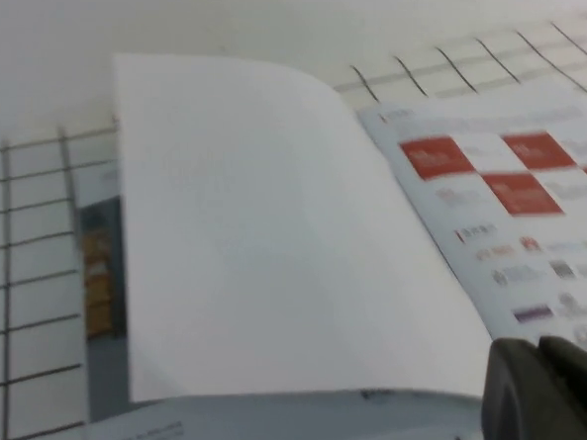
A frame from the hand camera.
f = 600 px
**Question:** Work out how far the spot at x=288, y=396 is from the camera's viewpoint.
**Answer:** 33.4 cm.

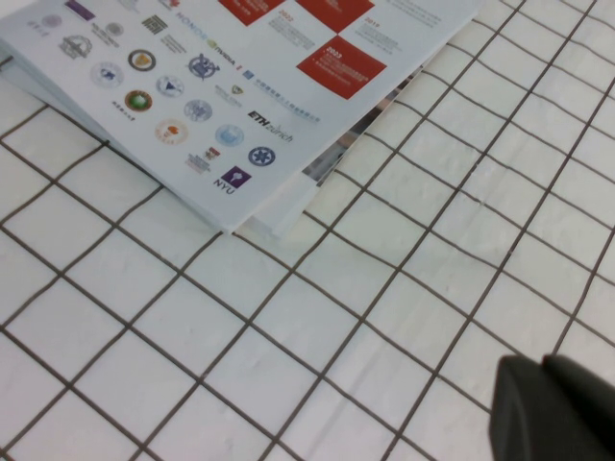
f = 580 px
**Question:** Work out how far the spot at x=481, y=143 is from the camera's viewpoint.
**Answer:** 40.3 cm.

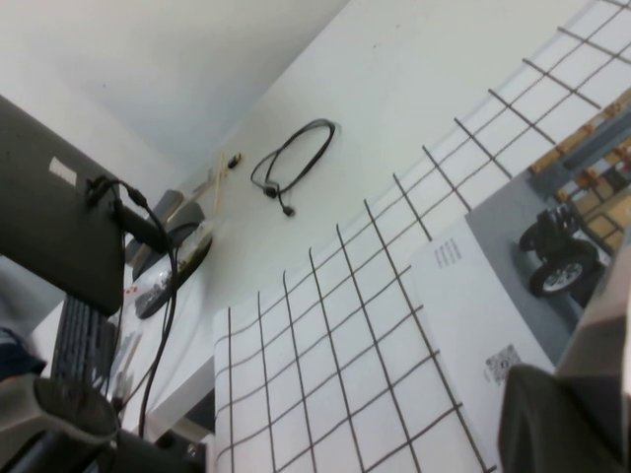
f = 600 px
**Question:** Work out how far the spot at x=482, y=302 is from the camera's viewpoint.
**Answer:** 40.5 cm.

